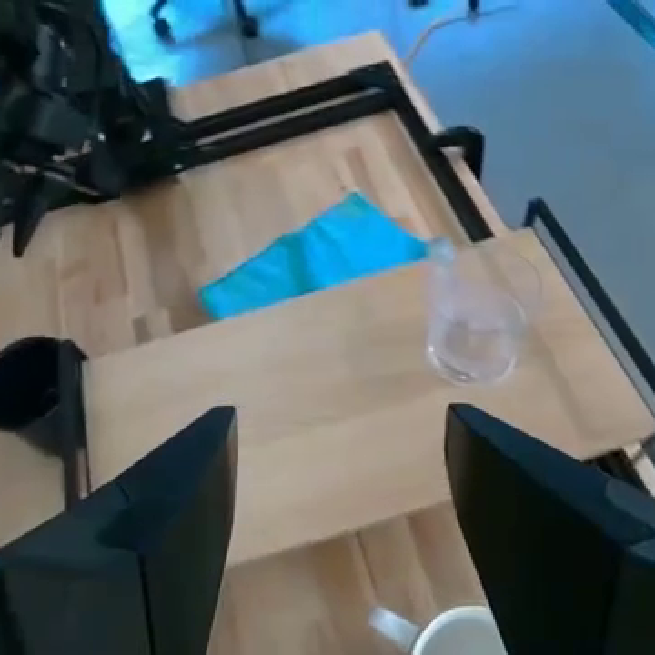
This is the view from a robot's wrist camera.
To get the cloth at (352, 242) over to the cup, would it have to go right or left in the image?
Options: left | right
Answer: right
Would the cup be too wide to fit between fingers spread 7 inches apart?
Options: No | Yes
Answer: No
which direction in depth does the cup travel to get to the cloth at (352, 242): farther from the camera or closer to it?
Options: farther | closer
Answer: farther
